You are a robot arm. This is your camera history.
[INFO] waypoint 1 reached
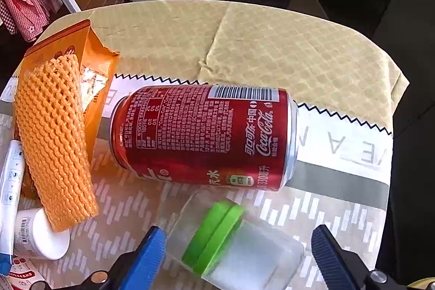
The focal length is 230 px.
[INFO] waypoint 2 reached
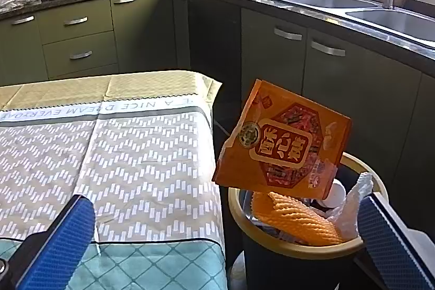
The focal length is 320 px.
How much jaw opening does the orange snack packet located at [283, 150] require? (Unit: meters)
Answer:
0.115
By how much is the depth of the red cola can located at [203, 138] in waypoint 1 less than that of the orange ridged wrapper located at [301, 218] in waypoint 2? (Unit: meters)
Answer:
0.235
